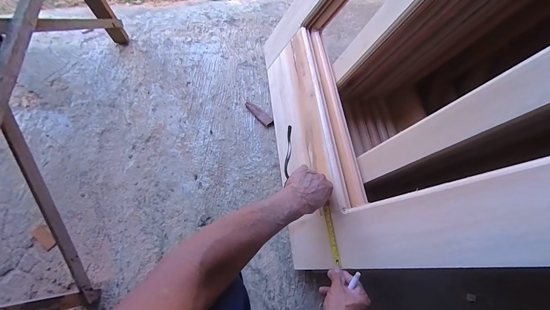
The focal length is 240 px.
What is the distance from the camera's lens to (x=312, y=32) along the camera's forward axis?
72.8 centimetres

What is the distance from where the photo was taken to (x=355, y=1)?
1.063 m

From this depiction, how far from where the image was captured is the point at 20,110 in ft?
2.538

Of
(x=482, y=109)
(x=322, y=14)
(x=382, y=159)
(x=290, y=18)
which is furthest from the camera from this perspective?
(x=290, y=18)

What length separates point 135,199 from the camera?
0.702m

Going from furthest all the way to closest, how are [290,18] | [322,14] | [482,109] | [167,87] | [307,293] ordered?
[167,87] → [290,18] → [322,14] → [307,293] → [482,109]

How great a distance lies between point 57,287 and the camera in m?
0.619

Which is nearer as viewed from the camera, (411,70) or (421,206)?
(421,206)

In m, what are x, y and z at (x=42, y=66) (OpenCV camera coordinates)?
(-0.848, -0.322, 0.879)

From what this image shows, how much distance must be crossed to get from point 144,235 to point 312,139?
53.3 centimetres

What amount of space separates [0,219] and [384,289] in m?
1.055

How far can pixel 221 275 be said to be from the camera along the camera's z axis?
298 mm

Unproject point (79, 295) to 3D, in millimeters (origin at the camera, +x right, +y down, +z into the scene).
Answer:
(-432, 311, 533)

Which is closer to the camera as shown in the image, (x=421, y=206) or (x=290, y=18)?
(x=421, y=206)

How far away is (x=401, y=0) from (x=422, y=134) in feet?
0.934

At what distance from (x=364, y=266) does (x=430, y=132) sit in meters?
0.276

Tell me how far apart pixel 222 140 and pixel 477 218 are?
0.656m

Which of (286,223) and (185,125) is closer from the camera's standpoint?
(286,223)

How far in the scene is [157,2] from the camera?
3.799 ft

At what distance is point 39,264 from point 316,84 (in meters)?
0.868

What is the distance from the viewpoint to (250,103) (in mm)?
840

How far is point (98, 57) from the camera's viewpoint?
90.2 cm

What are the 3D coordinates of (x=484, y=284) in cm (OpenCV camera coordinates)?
(55.9, 34.6, 64.3)
